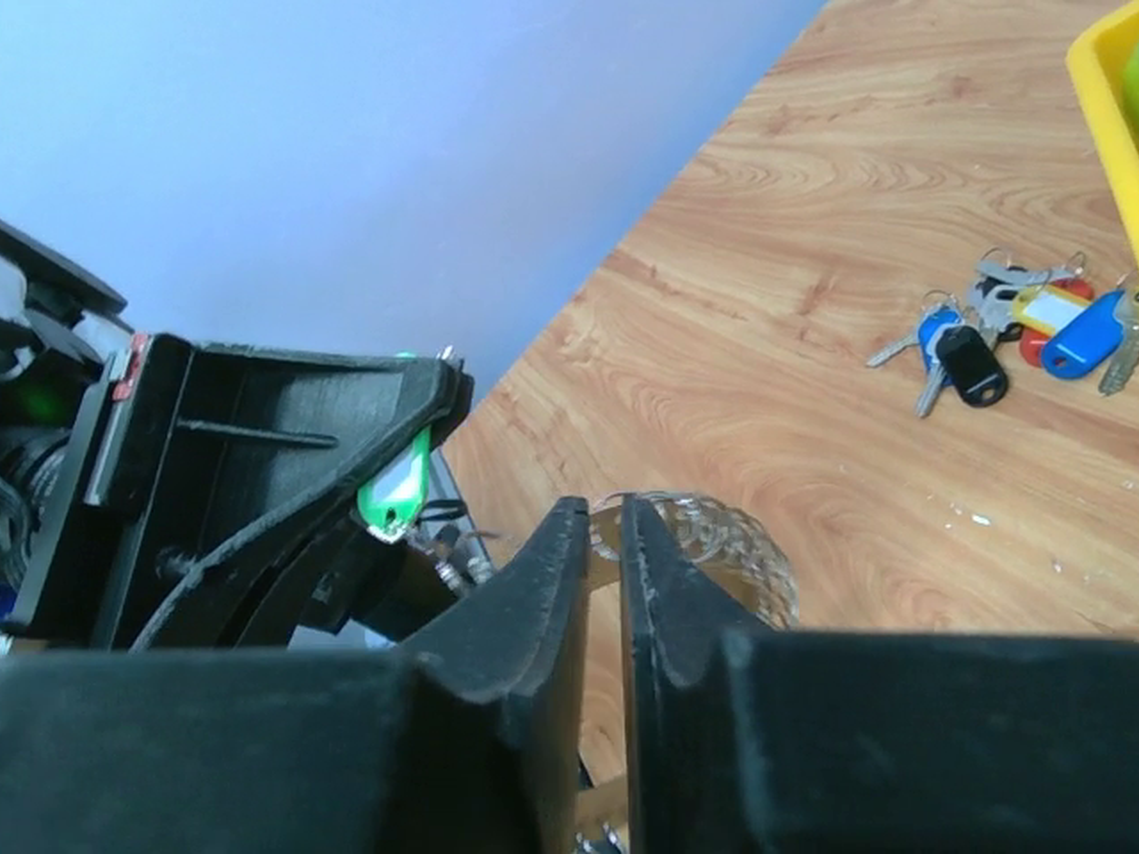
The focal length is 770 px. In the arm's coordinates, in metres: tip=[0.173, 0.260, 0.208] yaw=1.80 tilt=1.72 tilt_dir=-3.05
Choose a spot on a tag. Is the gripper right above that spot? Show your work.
Tag: at (1088, 338)
Going straight down, the gripper lands at: (1003, 845)
Offset right in the image ≈ 0.113 m
Offset up in the image ≈ 0.170 m
Image right, in the arm's axes = (cos(yaw), sin(yaw)) = (cos(1.80), sin(1.80)) = (-0.227, 0.974)
Image up, in the arm's axes = (-sin(yaw), cos(yaw)) = (-0.974, -0.227)
Move = offset right * image right + offset up * image up = 0.113 * (-0.227, 0.974) + 0.170 * (-0.974, -0.227) = (-0.191, 0.071) m
Target = tip + move = (0.173, 0.260) + (-0.191, 0.071) = (-0.018, 0.331) m
Distance to move = sqrt((-0.191)^2 + 0.071^2) = 0.204 m
Lined up (within 0.02 m)? 0.204 >= 0.02, so no
